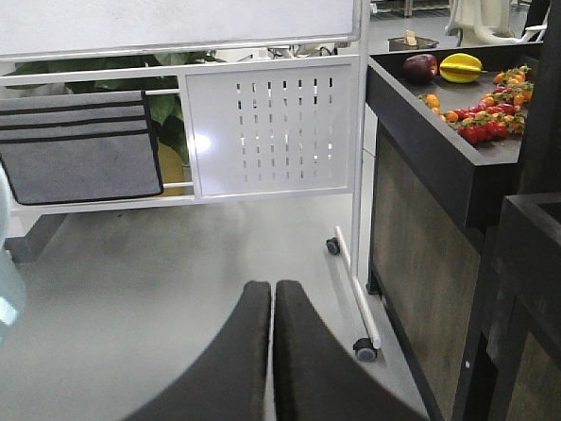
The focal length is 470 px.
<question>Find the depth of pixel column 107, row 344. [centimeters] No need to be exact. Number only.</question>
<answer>140</answer>
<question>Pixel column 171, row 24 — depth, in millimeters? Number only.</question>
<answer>1072</answer>
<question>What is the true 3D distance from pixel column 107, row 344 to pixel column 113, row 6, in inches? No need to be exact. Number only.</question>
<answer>37</answer>
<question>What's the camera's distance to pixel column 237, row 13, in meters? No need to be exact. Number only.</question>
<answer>1.07</answer>
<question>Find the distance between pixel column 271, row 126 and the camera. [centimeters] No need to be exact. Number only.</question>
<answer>121</answer>
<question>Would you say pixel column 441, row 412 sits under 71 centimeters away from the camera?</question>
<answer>no</answer>
